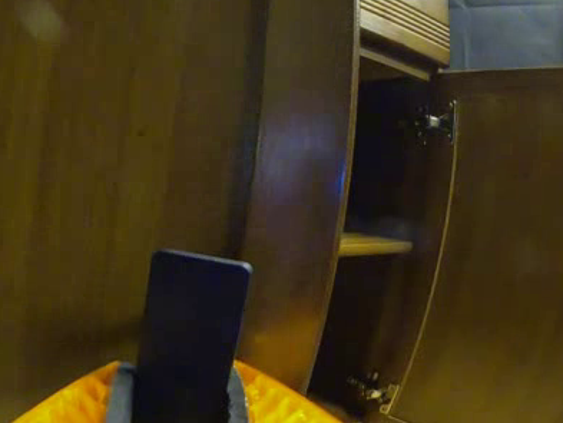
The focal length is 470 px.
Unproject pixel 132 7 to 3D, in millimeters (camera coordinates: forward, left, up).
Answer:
(153, 55, 89)

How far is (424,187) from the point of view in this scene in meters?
0.530

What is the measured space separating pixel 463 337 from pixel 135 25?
0.489 meters

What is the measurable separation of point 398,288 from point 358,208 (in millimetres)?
134

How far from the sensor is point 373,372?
22.38 inches

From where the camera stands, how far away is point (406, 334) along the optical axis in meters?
0.538

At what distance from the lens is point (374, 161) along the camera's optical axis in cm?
59.1

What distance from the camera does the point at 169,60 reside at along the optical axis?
0.155m

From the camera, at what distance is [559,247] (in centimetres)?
40.8

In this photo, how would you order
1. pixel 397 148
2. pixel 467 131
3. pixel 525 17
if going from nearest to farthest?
pixel 467 131
pixel 397 148
pixel 525 17

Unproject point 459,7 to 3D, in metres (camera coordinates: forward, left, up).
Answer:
(1.265, -0.611, 0.695)

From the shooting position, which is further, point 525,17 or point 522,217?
point 525,17

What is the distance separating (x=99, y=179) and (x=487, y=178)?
43.1 cm

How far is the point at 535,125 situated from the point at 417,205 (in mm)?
178

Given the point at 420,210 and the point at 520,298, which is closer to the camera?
the point at 520,298

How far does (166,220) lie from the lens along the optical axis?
16.0cm

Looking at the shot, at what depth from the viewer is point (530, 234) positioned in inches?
17.05

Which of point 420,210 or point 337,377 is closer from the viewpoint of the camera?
point 420,210

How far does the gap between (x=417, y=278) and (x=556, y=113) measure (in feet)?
0.861

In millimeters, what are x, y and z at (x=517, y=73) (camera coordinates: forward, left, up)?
(435, -268, 154)

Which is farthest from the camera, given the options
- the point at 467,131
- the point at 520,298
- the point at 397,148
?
the point at 397,148

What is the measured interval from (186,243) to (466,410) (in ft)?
1.549

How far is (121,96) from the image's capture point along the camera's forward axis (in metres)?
0.158
